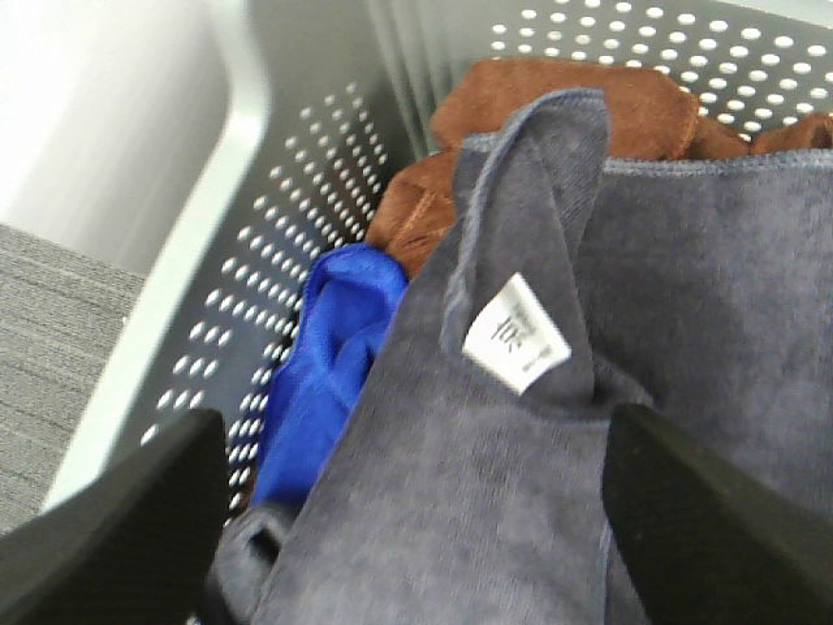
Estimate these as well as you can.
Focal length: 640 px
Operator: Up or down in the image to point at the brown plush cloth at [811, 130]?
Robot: Up.
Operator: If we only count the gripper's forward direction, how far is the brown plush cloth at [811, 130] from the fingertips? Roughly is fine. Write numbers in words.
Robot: One hundred twenty-nine millimetres.
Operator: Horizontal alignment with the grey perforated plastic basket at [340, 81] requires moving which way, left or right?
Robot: Left.
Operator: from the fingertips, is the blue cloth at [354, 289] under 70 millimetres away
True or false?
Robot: False.
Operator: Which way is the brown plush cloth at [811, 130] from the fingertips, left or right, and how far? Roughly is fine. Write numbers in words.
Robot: One hundred forty-two millimetres right.
